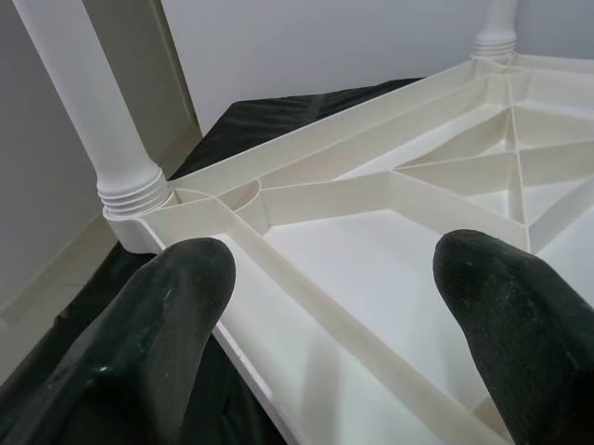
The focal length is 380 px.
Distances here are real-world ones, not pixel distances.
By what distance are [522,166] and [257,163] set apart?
195 millimetres

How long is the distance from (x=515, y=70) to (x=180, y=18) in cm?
47.9

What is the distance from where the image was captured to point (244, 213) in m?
0.257

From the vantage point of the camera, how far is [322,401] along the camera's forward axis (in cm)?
16.0

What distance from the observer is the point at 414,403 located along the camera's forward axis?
150 millimetres

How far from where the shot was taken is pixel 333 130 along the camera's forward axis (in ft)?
1.104

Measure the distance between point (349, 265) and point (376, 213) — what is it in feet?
0.191

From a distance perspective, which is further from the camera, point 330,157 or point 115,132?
point 330,157

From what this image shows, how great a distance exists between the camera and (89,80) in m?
0.206

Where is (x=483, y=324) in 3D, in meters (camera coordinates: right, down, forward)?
(0.039, 0.022, 0.081)

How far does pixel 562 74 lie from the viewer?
385mm

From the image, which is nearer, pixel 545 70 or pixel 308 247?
pixel 308 247

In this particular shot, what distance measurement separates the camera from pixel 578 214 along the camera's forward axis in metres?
0.230

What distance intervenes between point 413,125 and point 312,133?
4.30 inches

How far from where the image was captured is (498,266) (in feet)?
0.246

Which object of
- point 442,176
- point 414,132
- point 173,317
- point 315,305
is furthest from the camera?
point 414,132

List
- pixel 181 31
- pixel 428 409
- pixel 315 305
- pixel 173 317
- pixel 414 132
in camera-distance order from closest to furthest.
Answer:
pixel 173 317 < pixel 428 409 < pixel 315 305 < pixel 414 132 < pixel 181 31

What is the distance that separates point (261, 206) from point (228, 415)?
14.0 centimetres

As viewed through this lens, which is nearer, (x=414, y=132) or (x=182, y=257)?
(x=182, y=257)

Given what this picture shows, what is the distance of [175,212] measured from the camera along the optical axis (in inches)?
10.00

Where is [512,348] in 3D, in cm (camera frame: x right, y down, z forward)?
(3.9, 2.4, 7.1)

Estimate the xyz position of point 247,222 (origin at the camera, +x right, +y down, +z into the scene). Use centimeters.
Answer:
(-3.9, 0.0, 25.9)

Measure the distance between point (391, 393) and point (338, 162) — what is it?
203mm
